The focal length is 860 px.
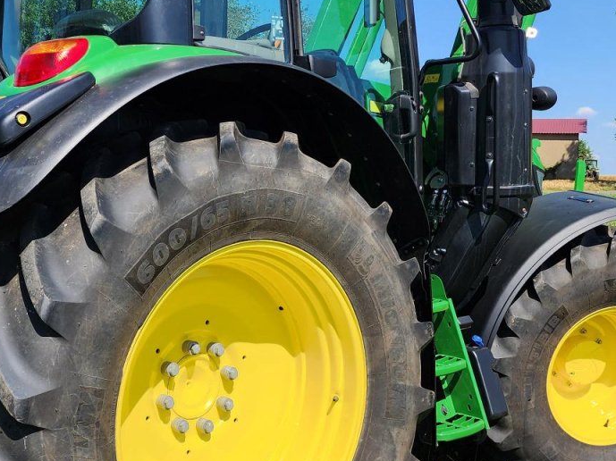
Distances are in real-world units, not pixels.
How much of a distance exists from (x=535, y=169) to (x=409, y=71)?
84 cm

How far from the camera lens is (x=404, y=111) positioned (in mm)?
3586

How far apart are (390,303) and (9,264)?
3.98ft

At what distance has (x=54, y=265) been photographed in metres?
2.17

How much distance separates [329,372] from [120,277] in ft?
3.14

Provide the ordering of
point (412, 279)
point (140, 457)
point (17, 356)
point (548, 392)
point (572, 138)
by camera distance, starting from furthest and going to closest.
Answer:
point (572, 138)
point (548, 392)
point (412, 279)
point (140, 457)
point (17, 356)

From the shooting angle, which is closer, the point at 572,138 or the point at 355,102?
the point at 355,102

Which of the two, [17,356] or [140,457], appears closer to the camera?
[17,356]

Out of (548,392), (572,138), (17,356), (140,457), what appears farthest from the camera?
(572,138)

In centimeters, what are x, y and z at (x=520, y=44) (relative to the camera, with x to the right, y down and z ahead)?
(89, -79, 371)

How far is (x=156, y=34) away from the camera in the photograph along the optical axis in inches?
106

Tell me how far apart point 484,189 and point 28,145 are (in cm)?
208

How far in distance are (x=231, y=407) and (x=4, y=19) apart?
6.17 ft

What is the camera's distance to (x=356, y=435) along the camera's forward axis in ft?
9.34

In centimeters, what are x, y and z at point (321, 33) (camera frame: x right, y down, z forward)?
(5, -76, 332)

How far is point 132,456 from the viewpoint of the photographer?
2501 mm

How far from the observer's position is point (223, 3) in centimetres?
305

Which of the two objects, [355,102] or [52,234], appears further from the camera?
[355,102]

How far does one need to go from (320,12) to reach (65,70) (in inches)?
47.3

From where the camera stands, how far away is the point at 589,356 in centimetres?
420

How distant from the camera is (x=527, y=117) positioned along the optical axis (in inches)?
147

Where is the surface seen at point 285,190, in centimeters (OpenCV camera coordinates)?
(-7, -12, 257)

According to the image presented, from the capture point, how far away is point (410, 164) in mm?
3656
